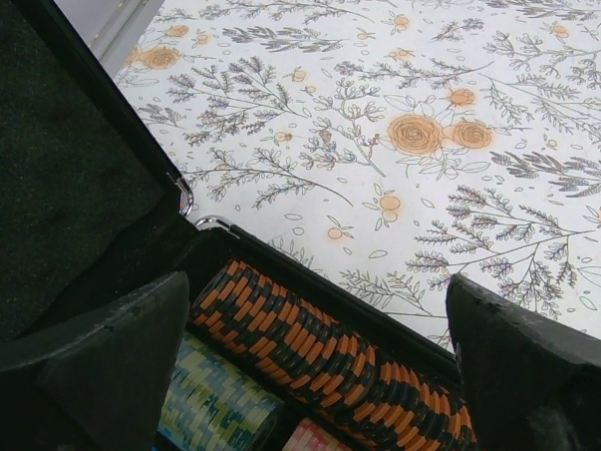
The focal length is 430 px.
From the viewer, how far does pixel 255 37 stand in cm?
37.6

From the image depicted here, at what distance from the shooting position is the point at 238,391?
0.175 m

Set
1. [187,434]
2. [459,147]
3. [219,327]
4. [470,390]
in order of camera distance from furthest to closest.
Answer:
[459,147]
[219,327]
[187,434]
[470,390]

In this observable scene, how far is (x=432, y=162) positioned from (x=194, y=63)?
211mm

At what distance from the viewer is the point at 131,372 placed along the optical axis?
10.9cm

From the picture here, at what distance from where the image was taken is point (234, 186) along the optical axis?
28.8 centimetres

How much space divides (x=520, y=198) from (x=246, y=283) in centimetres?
18.7

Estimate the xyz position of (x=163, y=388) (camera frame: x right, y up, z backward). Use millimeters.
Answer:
(-42, -50, -132)

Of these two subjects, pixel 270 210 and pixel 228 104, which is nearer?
pixel 270 210

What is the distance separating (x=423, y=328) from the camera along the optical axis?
228mm

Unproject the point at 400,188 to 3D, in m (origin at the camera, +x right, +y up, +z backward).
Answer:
(0.066, 0.025, -0.281)

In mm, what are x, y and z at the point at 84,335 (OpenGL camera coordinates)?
(-45, -23, -91)

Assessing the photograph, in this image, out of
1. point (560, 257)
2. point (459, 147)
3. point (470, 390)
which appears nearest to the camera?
point (470, 390)

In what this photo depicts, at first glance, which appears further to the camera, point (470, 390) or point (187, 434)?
point (187, 434)

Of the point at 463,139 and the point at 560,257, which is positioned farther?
the point at 463,139

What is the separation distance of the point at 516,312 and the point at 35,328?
19.9 cm

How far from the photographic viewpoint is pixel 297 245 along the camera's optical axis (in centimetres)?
26.1

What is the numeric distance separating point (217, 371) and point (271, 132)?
0.186 m

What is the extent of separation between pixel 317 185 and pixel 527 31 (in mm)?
250

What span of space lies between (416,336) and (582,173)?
0.185 m

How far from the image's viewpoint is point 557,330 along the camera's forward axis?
92mm

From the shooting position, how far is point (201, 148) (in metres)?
0.308

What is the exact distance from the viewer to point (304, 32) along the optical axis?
14.84 inches
